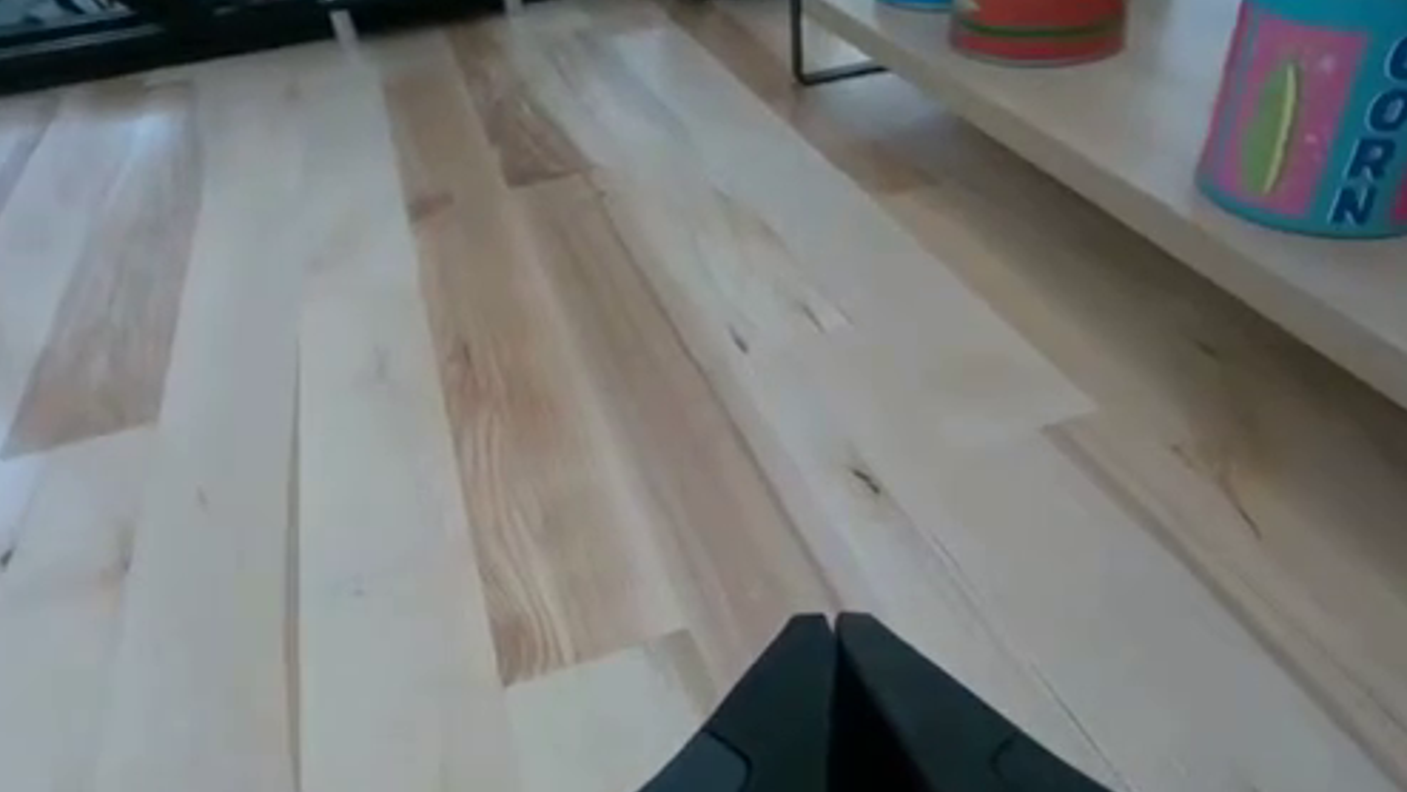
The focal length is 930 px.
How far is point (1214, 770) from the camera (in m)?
0.176
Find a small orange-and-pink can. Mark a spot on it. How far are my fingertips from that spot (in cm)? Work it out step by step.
Where the fingertips would meet: pixel (835, 653), depth ~ 10.9 cm
Small orange-and-pink can: pixel (1055, 35), depth ~ 32.4 cm
Ahead = object depth - fingertip depth = 32.4 - 10.9 = 21.5 cm
Right of the fingertips ~ 9.9 cm
Down from the fingertips ~ -18.1 cm
Total distance = sqrt(ahead**2 + right**2 + down**2) = sqrt(21.5**2 + 9.9**2 + (-18.1)**2) = 29.8 cm
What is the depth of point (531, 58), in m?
0.529
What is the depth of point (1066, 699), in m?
0.190
